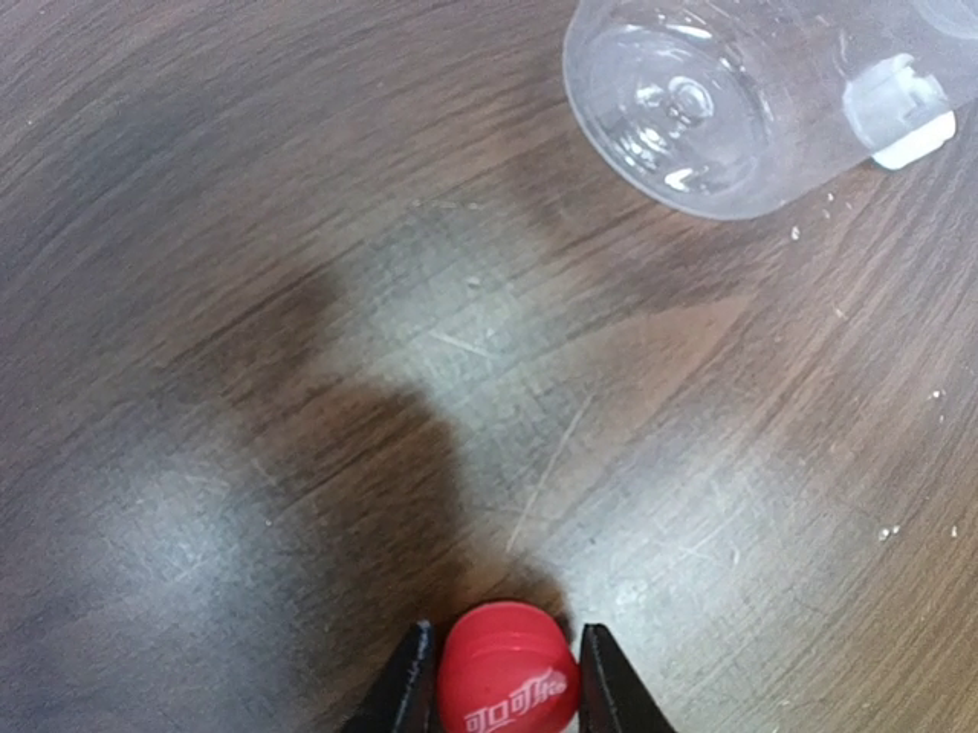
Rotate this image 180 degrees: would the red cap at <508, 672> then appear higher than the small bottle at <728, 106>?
Yes

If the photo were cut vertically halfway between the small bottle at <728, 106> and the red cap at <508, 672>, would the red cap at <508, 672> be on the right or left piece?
Left

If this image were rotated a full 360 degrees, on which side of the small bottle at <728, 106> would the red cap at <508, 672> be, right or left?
Left

